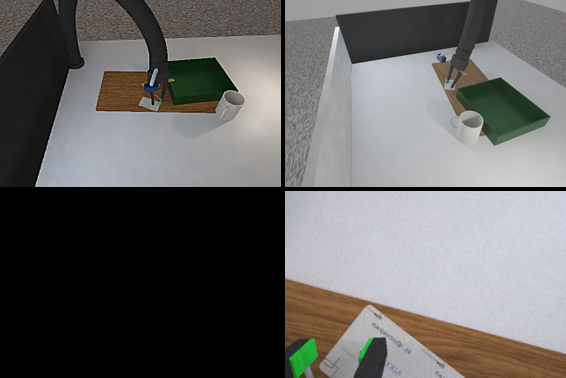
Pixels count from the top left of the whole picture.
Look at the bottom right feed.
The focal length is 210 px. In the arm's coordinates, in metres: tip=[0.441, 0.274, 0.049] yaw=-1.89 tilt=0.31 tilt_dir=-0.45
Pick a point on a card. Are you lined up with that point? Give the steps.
Card: at (405, 377)
Spot straight below the gripper: (355, 339)
Offset right in the picture ≈ 0.033 m
Offset up in the picture ≈ -0.026 m
Picture right, in the arm's axes = (cos(yaw), sin(yaw)) = (cos(-1.89), sin(-1.89)) = (-0.314, -0.949)
Picture up, in the arm's axes = (-sin(yaw), cos(yaw)) = (0.949, -0.314)
Move = offset right * picture right + offset up * picture up = 0.033 * (-0.314, -0.949) + (-0.026) * (0.949, -0.314) = (-0.035, -0.023) m
Target = tip + move = (0.441, 0.274) + (-0.035, -0.023) = (0.406, 0.251) m
Length of the move = sqrt((-0.035)^2 + (-0.023)^2) = 0.042 m
Lined up (within 0.02 m)? 0.042 >= 0.02, so no
